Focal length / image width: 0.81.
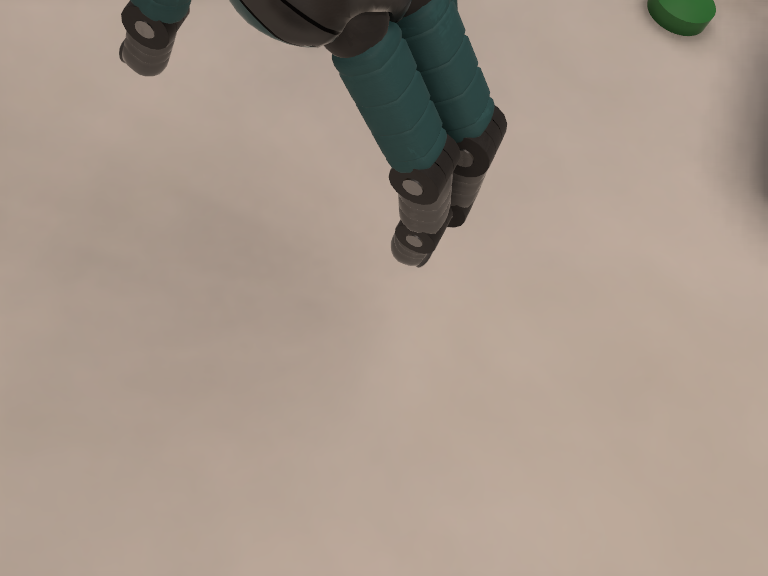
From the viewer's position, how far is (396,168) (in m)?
0.166

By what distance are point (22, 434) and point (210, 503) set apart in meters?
0.073

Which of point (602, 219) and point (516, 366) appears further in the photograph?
point (602, 219)

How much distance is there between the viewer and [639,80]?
1.201 feet

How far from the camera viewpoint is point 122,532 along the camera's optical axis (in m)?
0.221

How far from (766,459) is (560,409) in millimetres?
95

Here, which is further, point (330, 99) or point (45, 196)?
point (330, 99)

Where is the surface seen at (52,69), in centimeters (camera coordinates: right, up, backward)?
(-15.9, 10.5, -30.1)

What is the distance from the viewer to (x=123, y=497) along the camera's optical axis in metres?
0.226

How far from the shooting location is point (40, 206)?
26.9cm

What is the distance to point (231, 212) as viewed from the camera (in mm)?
284

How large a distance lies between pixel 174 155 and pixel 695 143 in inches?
10.99

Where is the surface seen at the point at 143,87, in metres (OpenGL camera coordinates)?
(-0.117, 0.098, -0.305)

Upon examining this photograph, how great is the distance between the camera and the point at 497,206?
31.0 cm

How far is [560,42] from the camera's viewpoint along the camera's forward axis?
0.369 metres

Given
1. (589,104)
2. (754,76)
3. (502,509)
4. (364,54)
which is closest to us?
(364,54)

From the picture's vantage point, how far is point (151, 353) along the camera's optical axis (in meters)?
0.250

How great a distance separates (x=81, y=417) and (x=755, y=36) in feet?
1.450

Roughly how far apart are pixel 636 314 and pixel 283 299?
16.5 centimetres

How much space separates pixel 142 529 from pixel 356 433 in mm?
84

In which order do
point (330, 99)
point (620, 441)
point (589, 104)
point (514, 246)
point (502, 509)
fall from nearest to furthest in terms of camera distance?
point (502, 509) < point (620, 441) < point (514, 246) < point (330, 99) < point (589, 104)

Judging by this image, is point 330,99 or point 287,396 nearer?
point 287,396

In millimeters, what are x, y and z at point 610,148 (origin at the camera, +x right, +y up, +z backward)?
(123, 75, -339)
